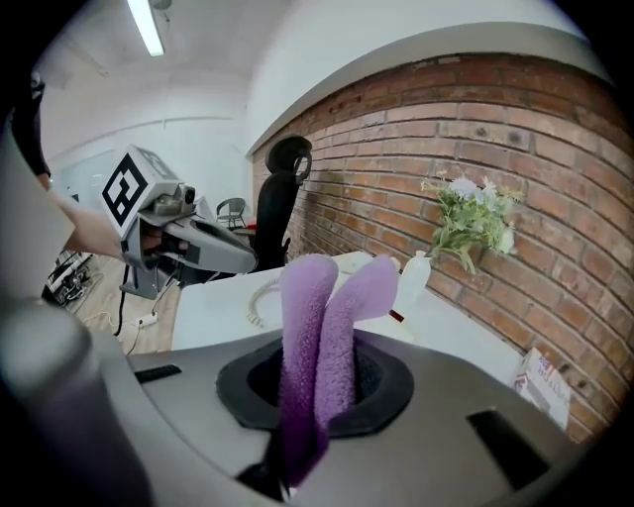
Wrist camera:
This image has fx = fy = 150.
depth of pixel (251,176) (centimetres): 245.6
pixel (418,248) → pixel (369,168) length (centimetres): 32.9
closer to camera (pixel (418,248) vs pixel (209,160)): pixel (418,248)
